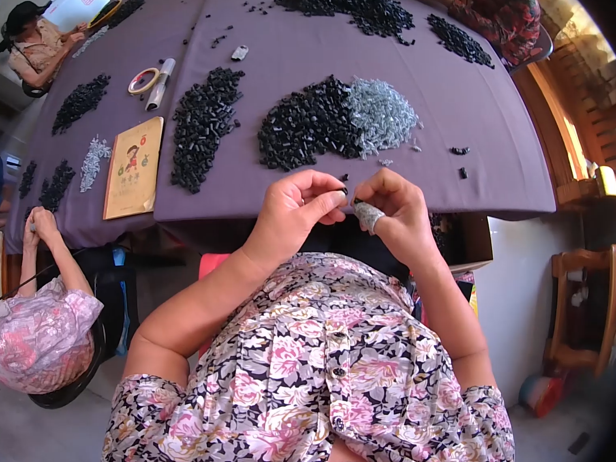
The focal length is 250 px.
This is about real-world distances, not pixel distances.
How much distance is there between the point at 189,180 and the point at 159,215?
84 mm

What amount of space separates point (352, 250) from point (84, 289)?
0.612m

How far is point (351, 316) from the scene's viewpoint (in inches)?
10.10

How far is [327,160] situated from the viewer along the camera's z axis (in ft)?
1.293

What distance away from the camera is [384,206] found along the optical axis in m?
0.299

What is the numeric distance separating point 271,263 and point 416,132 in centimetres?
35.6

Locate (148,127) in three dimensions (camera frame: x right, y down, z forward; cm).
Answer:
(-33.6, -23.2, 42.3)

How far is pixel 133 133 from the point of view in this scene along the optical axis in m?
0.423

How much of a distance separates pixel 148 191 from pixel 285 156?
26.9 cm

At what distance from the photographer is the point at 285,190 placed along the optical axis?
0.261 metres

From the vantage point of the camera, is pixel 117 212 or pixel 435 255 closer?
pixel 435 255

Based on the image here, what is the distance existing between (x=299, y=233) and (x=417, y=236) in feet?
0.415

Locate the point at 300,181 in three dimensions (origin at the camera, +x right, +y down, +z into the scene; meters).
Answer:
(-0.008, -0.055, 0.270)

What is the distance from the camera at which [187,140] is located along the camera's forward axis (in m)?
0.391

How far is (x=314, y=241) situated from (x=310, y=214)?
28.0 centimetres

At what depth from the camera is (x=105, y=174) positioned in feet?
1.372

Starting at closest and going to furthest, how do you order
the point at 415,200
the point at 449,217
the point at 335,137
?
1. the point at 415,200
2. the point at 335,137
3. the point at 449,217

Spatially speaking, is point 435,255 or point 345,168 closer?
point 435,255

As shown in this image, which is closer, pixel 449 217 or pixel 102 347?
pixel 102 347

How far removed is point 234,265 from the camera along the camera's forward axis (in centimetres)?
25.9

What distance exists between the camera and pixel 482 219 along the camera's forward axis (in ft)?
2.550

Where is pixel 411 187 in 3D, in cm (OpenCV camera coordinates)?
(11.4, -4.8, 25.5)

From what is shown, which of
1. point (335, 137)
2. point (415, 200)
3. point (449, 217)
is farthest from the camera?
point (449, 217)
